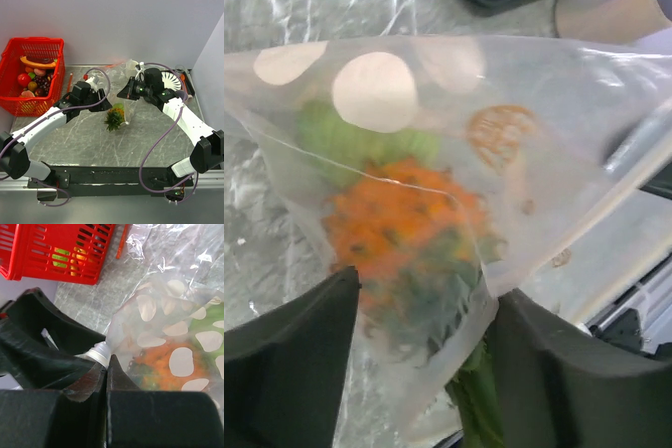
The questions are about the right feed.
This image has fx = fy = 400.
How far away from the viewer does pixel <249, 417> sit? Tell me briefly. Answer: The estimated depth of pixel <249, 417> from the camera is 64 millimeters.
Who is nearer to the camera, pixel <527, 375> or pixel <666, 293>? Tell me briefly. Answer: Of pixel <527, 375> and pixel <666, 293>, the shallower in depth is pixel <527, 375>.
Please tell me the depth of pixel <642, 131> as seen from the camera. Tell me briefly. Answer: Along the camera's viewing axis, pixel <642, 131> is 116 millimeters out.
